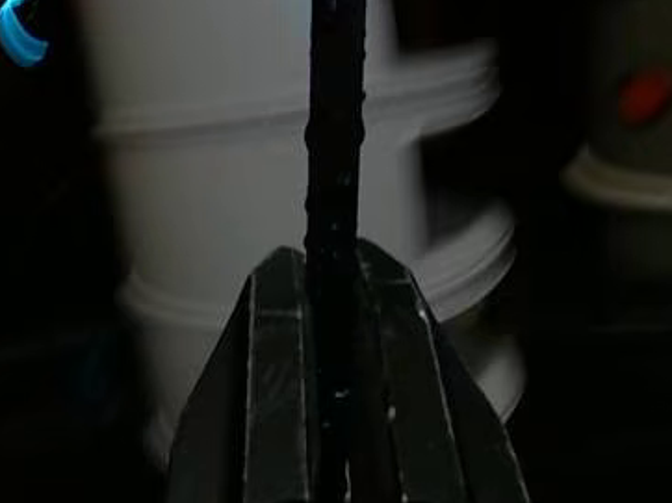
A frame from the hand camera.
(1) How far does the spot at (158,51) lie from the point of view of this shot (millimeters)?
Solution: Depth: 363 millimeters.
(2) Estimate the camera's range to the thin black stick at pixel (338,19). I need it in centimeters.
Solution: The camera is 8.0 centimeters from the thin black stick at pixel (338,19).
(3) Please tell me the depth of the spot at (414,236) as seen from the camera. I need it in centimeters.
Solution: It's roughly 40.3 centimeters from the lens.
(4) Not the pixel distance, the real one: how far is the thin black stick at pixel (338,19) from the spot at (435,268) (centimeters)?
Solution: Straight line: 33.8 centimeters.
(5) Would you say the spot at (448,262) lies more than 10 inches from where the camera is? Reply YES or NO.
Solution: YES.
